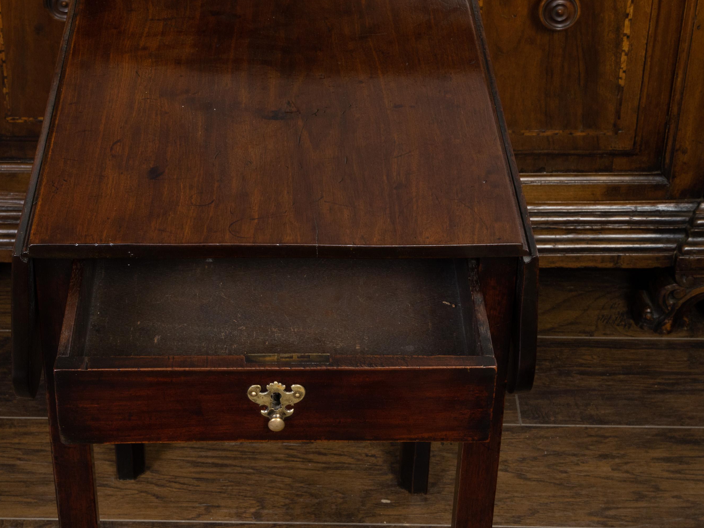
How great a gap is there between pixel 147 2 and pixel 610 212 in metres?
1.11

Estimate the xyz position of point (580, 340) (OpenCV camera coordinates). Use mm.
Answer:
(462, 154, 2408)

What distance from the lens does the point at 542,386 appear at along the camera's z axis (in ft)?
7.46

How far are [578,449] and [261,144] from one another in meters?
1.00

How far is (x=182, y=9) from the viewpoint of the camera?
1645 mm

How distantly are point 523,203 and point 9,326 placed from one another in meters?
1.26

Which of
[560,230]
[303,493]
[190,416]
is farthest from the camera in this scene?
[560,230]

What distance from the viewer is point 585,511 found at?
6.51 feet

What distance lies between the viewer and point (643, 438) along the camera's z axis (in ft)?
7.07

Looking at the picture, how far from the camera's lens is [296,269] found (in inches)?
55.5

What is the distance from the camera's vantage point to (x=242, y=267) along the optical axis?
1416 mm

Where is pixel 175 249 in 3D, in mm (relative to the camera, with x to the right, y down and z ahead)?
(-189, -16, 1251)

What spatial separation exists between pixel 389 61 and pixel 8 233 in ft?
3.55

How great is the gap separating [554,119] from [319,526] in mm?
917

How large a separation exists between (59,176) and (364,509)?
2.95ft

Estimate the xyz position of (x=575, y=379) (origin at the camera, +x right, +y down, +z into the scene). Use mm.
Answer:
(432, 223, 2298)

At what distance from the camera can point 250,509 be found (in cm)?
196

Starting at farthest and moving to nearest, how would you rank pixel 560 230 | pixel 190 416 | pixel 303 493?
pixel 560 230 > pixel 303 493 > pixel 190 416

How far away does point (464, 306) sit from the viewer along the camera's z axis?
134cm

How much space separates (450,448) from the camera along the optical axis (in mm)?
2144

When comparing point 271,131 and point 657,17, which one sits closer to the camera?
point 271,131

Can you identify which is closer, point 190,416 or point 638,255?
point 190,416

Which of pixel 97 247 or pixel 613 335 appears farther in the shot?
pixel 613 335
